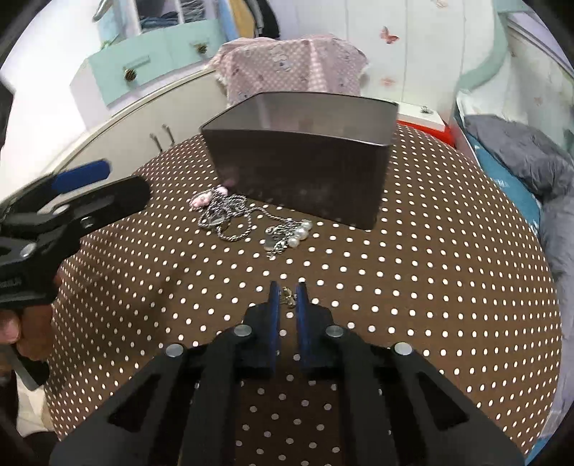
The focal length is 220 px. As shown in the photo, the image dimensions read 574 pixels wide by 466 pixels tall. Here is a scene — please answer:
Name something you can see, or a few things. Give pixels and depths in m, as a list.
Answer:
- small gold-coloured trinket (289, 296): 0.128 m

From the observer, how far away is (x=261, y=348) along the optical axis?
0.071m

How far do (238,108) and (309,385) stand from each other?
0.221 m

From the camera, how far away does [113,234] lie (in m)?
0.189

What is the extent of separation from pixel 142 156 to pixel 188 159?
0.574m

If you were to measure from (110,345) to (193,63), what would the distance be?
113.2cm

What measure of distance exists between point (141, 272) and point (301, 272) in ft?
0.422

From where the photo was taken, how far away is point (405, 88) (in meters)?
1.094

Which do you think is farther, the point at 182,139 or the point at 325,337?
the point at 182,139

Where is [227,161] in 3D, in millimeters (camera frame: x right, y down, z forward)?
(-47, -58, 166)

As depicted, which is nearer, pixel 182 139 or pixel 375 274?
pixel 375 274

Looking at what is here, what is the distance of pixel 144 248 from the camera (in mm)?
168

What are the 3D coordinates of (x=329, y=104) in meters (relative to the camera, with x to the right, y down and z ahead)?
(0.038, -0.114, 0.169)

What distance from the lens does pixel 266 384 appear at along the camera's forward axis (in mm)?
96

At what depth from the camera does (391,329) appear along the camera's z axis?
105 millimetres

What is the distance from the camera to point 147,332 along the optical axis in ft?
0.389

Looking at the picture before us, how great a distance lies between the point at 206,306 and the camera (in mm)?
129

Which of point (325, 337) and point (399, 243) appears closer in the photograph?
point (325, 337)
